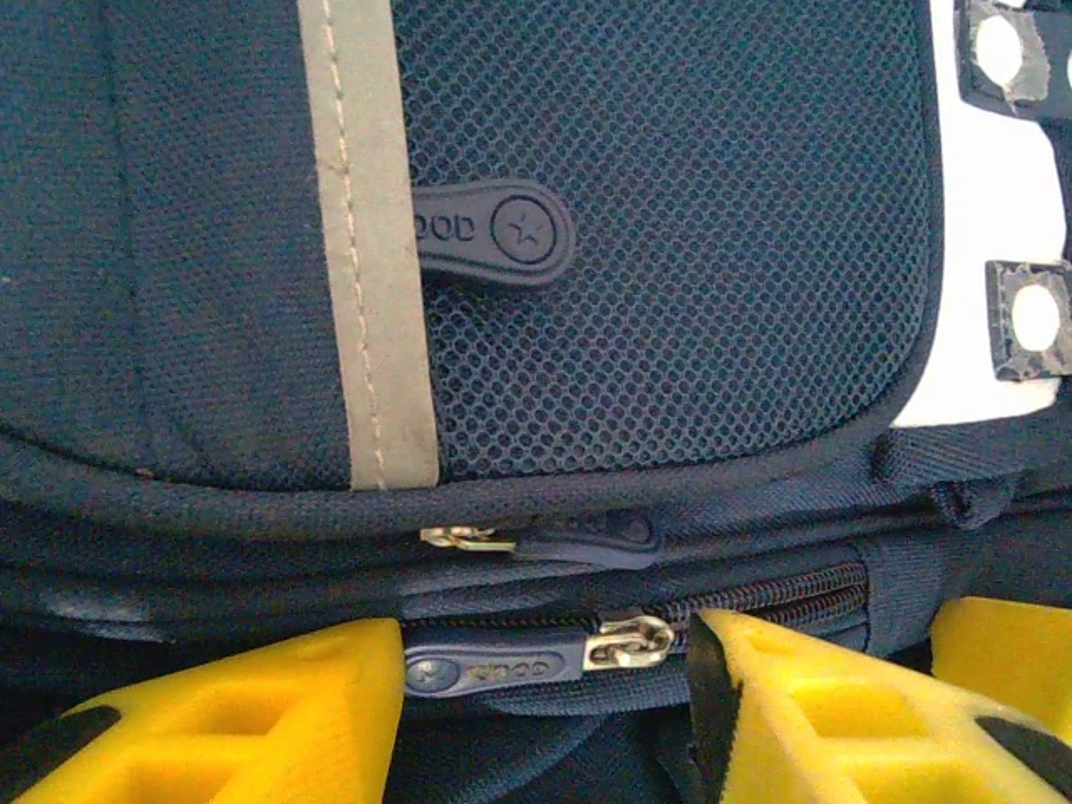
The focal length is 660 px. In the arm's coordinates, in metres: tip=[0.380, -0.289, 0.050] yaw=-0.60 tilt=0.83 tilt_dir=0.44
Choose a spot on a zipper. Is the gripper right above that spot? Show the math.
Zipper: at (493, 652)
Where the gripper would land: (530, 646)
Error right in the image ≈ -0.005 m
Error up in the image ≈ 0.000 m
Image right, in the arm's axes = (cos(yaw), sin(yaw)) = (cos(-0.60), sin(-0.60)) = (0.825, -0.565)
Image up, in the arm's axes = (-sin(yaw), cos(yaw)) = (0.565, 0.825)
Move = error right × image right + error up × image up = -0.005 × (0.825, -0.565) + 0.000 × (0.565, 0.825) = (-0.004, 0.003) m
Target = tip + move = (0.380, -0.289) + (-0.004, 0.003) = (0.376, -0.286) m
Distance to move = √((-0.004)² + 0.003²) = 0.005 m
Lined up (within 0.02 m)? 0.005 < 0.02, so yes
